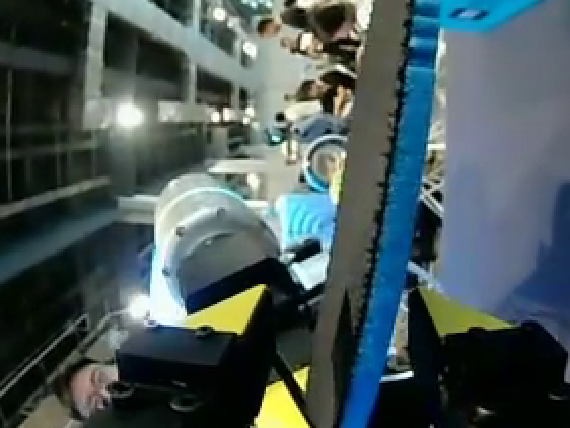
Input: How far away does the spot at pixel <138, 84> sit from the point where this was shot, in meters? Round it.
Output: 7.5 meters
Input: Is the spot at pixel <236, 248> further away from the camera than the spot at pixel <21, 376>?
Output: no
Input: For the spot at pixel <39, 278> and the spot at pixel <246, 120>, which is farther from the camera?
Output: the spot at pixel <246, 120>
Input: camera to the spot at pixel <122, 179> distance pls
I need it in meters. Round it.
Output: 7.7 meters
